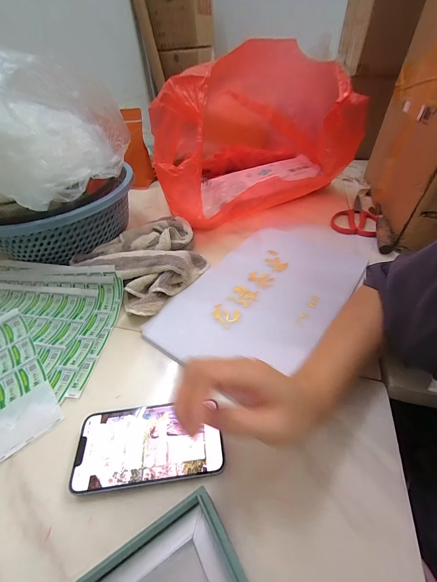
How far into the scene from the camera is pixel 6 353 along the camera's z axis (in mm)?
340

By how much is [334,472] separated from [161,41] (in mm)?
2718

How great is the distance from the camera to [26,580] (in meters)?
0.20

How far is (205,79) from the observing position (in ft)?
1.40

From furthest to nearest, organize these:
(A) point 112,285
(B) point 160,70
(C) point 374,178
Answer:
(B) point 160,70 → (C) point 374,178 → (A) point 112,285

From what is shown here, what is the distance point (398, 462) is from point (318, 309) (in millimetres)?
190

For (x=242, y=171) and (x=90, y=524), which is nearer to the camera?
(x=90, y=524)

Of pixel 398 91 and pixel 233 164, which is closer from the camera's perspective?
pixel 398 91

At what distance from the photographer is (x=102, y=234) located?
18.28 inches

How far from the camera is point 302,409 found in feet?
0.67

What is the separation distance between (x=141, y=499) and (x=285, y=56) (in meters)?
0.74

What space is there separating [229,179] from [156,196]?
0.20 metres

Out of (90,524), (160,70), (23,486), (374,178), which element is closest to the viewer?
(90,524)

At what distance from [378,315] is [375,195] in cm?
48.5

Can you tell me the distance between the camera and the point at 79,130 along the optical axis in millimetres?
422

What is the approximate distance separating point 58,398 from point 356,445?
0.33 m

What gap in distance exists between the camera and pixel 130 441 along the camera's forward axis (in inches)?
10.09

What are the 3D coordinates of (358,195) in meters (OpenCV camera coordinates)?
(0.355, -0.241, 0.639)

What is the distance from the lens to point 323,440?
0.26 m

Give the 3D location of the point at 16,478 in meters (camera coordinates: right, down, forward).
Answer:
(-0.199, 0.185, 0.249)

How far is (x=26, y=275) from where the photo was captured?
17.22 inches

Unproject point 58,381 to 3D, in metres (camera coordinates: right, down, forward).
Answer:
(-0.198, 0.112, 0.312)

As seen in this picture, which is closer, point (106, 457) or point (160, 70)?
point (106, 457)
